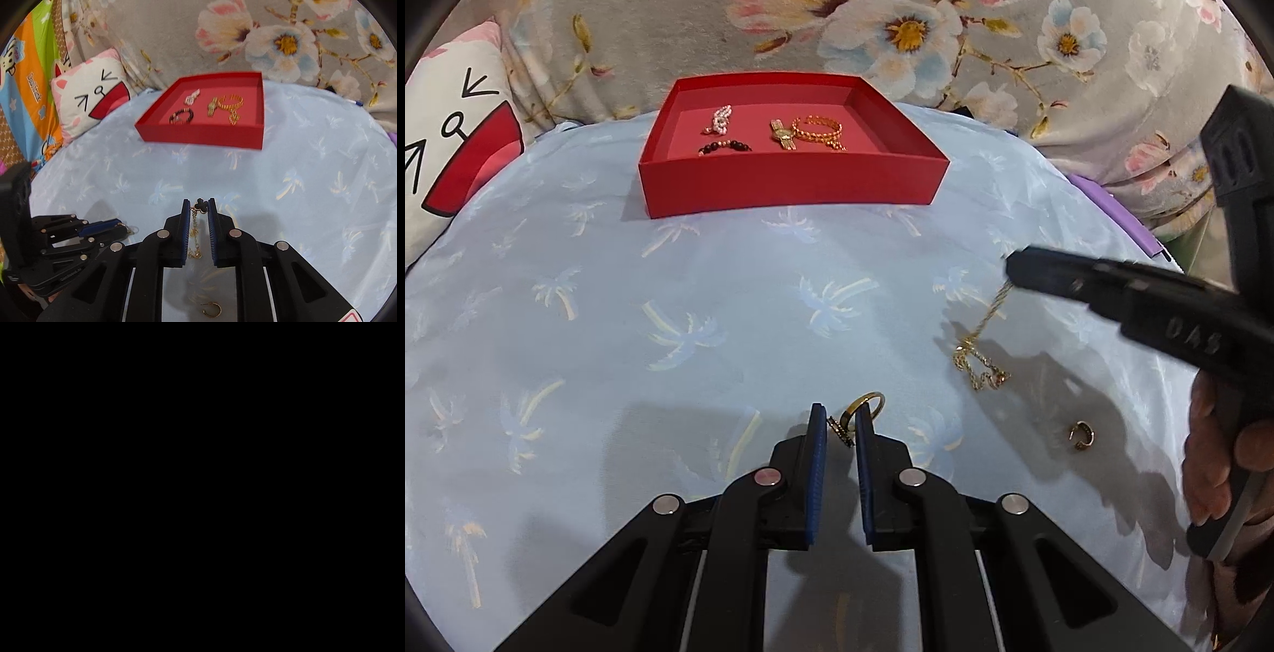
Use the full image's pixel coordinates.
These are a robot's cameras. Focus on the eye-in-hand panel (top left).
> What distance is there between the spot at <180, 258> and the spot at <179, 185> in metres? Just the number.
0.150
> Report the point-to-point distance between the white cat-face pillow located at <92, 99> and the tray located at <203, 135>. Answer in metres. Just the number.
0.490
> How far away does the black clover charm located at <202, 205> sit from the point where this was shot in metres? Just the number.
0.131
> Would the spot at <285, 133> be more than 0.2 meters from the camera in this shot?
Yes.
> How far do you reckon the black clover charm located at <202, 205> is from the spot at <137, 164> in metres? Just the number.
0.177
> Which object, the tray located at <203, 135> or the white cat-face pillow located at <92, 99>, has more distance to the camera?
white cat-face pillow
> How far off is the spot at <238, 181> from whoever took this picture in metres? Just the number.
0.199
